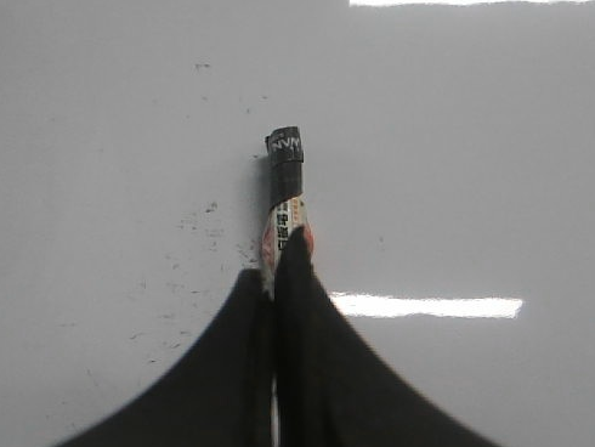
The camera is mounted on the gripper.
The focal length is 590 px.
<question>Tell me how far into the scene the whiteboard located at (34, 92) sits, measured from the camera. I need it in inches. Round it. Tell me briefly.</question>
<answer>About 14 inches from the camera.</answer>
<question>Is pixel (5, 318) in excess of 20 inches from the lens?</question>
<answer>No.</answer>
<question>Please estimate how far the whiteboard located at (34, 92) lies from pixel (582, 179). I need it in inches. Round it. Tell me briefly.</question>
<answer>About 13 inches apart.</answer>
<question>Compute the depth of pixel (4, 253) in camera coordinates. I need it in inches. Round it. Tell me briefly.</question>
<answer>Maybe 14 inches.</answer>
<question>Compute the depth of pixel (551, 63) in camera coordinates. I need it in inches. Round it. Tell me briefly.</question>
<answer>Roughly 15 inches.</answer>
<question>How far away from the viewer does pixel (511, 317) sit? I need it in inches. Round it. Tell me briefly.</question>
<answer>Its depth is about 14 inches.</answer>
<question>Estimate depth: pixel (67, 0). I need it in inches. Round it. Tell me briefly.</question>
<answer>Around 15 inches.</answer>
